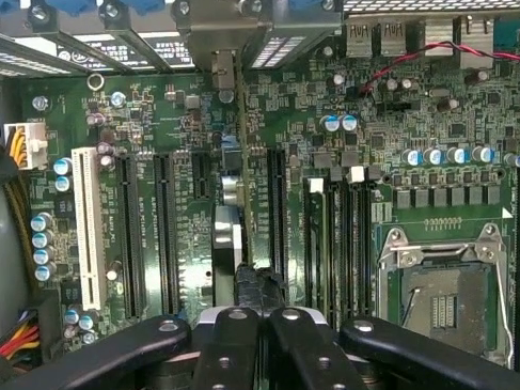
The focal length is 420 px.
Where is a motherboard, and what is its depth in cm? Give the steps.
Position in the image: (373, 198)
Edge pixels: (30, 181), (518, 199)
Apparent size = √((518 − 30)² + (199 − 181)²) = 488 px
True size ≈ 27.6 cm
Depth = focal length × true size / apparent size = 420 × 27.6 / 488 = 23.8 cm
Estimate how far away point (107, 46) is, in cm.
15.7
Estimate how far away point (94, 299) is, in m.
0.223
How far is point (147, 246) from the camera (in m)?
0.233
